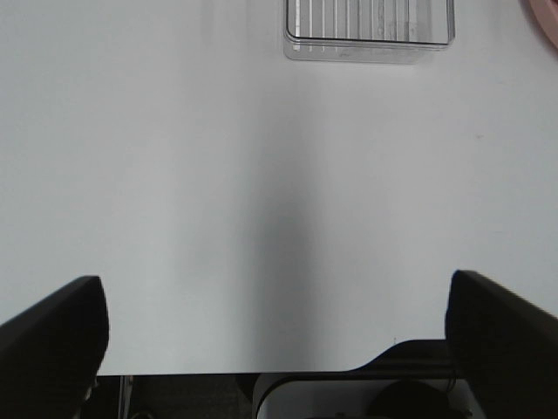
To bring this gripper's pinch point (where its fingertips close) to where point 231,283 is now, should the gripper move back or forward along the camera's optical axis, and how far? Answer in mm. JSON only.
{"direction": "forward", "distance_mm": 225}

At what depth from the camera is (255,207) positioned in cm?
35.5

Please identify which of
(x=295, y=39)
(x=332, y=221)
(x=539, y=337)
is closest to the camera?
(x=539, y=337)

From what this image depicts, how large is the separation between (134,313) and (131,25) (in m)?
0.233

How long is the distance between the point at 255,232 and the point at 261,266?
0.028 meters

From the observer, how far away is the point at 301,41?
329mm

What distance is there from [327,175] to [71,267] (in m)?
0.216

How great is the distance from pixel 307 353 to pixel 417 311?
99mm

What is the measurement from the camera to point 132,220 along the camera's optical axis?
0.343 meters

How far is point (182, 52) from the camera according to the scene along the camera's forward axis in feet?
1.186

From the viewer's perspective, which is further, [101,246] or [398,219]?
[398,219]

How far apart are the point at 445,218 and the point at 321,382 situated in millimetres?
230

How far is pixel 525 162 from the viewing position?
15.27 inches

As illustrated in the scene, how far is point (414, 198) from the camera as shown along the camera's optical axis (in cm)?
37.2

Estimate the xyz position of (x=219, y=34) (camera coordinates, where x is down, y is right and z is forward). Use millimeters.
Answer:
(-132, -49, 367)

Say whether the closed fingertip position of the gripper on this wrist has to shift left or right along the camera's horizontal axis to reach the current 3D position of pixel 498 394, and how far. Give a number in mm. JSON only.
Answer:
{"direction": "right", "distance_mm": 50}

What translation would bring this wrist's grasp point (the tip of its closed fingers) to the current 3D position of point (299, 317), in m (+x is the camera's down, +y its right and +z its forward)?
(0.071, 0.018, 0.229)

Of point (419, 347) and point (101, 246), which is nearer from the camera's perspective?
point (101, 246)

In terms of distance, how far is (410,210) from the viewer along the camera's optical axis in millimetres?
371

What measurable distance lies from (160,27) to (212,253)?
0.631 feet

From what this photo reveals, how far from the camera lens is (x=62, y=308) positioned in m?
0.097

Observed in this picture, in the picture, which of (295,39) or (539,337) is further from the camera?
(295,39)

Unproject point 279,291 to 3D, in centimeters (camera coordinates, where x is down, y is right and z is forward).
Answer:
(8.2, 0.2, 35.0)

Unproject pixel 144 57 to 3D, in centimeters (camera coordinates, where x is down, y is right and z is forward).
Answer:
(-11.0, -11.0, 35.7)

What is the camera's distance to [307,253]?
0.356 m

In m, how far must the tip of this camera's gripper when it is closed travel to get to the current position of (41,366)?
0.058

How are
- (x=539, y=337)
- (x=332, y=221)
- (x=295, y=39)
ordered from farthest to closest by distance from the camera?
(x=332, y=221)
(x=295, y=39)
(x=539, y=337)
